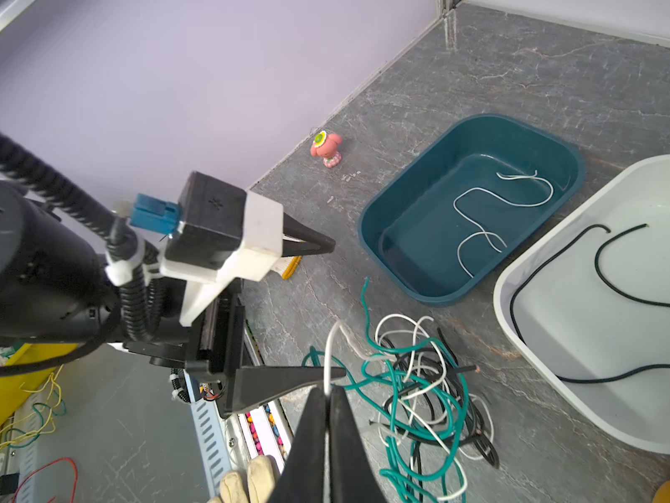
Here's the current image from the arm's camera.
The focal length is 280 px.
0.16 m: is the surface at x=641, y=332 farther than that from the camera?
Yes
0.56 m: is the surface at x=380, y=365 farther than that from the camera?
No
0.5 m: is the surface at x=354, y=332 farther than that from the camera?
No
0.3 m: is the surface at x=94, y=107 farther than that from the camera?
Yes
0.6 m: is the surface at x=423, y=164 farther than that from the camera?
No
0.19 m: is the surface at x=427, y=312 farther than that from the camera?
Yes
